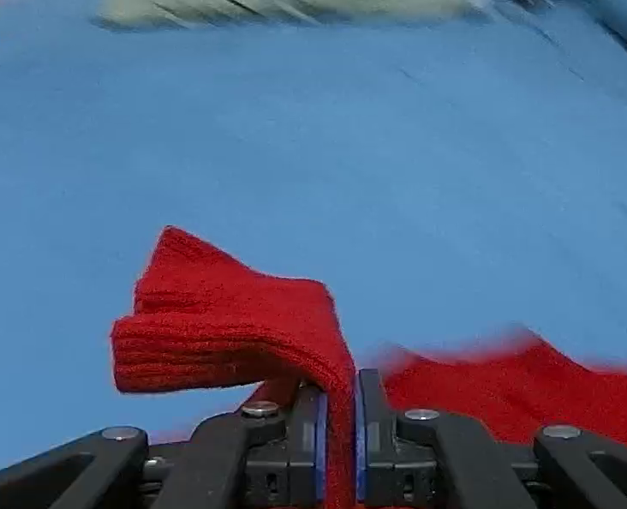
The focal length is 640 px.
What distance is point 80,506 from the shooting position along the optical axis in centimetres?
7.3

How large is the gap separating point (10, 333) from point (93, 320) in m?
0.055

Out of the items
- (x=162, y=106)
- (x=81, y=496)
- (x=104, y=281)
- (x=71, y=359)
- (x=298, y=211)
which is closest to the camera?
(x=81, y=496)

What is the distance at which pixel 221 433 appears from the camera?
10.0 cm

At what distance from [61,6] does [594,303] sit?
1.020 m

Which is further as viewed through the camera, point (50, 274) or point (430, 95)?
point (430, 95)

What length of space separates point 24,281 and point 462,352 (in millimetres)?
290

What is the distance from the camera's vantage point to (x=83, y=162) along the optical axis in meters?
0.550

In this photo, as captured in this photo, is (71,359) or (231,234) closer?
(71,359)

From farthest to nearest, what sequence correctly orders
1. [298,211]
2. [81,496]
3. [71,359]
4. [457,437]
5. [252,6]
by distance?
[252,6], [298,211], [71,359], [457,437], [81,496]

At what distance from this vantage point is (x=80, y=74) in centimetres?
74.5

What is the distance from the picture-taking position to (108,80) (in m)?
0.726

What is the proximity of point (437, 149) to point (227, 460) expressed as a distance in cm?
52.4

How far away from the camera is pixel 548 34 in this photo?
0.949 meters

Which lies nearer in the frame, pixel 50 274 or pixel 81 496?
pixel 81 496

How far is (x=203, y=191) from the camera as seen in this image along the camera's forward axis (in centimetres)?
50.6

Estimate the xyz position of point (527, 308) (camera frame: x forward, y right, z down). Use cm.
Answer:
(38.6, 13.6, 3.5)

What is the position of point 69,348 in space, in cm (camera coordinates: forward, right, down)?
(35.0, -14.4, 5.5)

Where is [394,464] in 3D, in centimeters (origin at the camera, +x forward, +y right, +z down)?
(9.8, 1.3, 3.4)

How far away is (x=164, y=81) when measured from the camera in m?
0.731

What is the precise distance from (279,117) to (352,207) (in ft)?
0.633

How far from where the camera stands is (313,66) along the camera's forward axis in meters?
0.781

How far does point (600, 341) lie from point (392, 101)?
0.404 metres
